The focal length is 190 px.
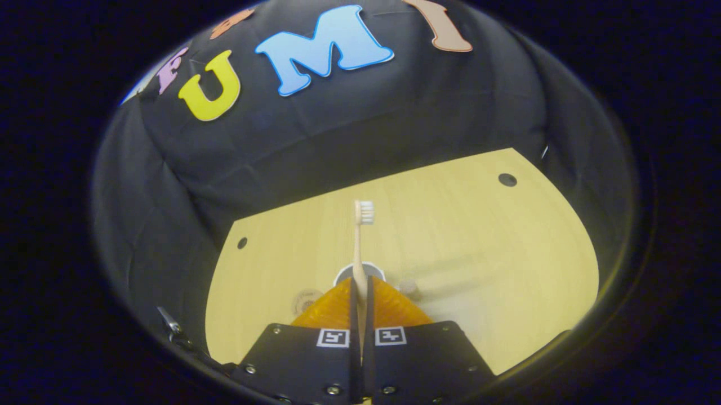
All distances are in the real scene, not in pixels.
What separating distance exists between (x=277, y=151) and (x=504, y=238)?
0.725 m

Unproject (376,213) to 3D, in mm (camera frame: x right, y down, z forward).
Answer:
(57, -21, 490)

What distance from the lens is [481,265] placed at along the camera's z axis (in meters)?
0.288

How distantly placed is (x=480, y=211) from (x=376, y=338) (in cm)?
41.5

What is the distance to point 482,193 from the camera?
0.388 metres

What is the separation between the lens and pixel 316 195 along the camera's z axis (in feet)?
2.383

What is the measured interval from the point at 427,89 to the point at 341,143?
0.338 m

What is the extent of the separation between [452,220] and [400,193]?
0.586 feet

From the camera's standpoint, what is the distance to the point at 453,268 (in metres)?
0.314

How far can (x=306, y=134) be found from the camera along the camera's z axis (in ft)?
1.726

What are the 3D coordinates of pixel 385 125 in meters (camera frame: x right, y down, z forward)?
(0.090, -0.325, 0.489)

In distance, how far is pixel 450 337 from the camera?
2.41 inches

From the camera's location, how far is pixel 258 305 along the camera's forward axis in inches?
17.53

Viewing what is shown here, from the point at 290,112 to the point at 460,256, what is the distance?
0.635m

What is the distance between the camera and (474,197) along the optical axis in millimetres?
393

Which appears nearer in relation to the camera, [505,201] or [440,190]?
[505,201]

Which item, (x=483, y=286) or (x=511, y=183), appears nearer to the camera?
(x=483, y=286)

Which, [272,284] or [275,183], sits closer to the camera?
[272,284]

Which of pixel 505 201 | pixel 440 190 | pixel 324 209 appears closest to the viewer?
pixel 505 201

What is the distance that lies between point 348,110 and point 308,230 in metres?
0.429

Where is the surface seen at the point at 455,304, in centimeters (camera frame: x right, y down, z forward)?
(18.0, 17.2, 26.5)

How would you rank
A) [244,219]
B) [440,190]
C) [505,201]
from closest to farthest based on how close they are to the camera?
[505,201]
[440,190]
[244,219]

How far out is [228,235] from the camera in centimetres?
80.0
